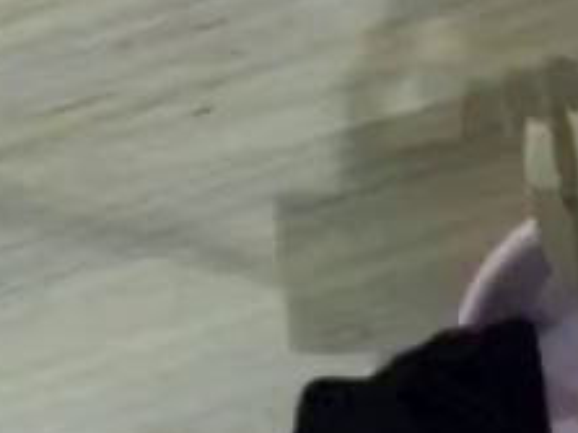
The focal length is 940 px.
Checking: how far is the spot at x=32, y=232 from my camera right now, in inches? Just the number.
7.7
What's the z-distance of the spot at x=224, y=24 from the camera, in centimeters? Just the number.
17.3
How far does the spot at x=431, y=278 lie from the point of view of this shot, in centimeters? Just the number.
19.9
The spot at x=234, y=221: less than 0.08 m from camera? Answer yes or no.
No
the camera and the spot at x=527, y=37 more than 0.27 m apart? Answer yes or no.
No
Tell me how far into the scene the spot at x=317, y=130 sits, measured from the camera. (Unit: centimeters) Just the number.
18.3
